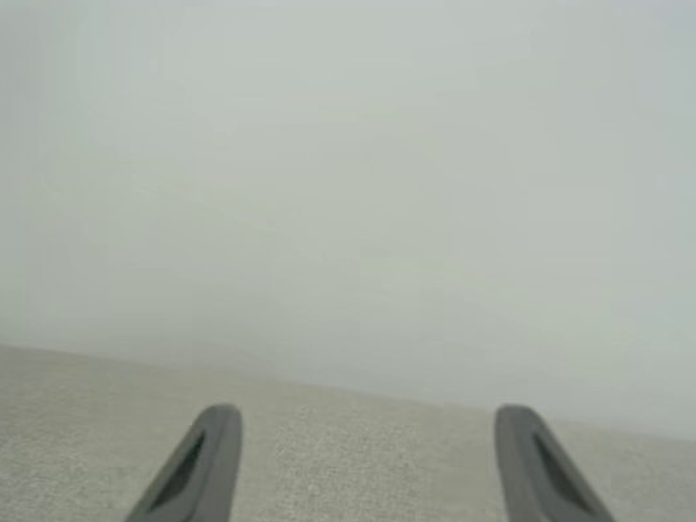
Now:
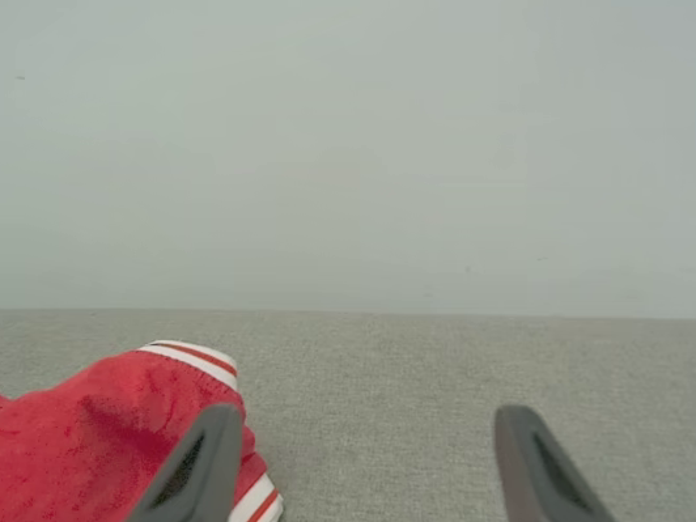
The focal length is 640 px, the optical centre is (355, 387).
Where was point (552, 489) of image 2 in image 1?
on the gripper
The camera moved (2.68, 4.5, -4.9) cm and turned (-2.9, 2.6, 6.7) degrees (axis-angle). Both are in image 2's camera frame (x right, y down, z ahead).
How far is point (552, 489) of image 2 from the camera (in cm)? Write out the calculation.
Same point in image 1: it moves with the camera, so can't triangulate
Estimated depth ≈ 8.8 cm
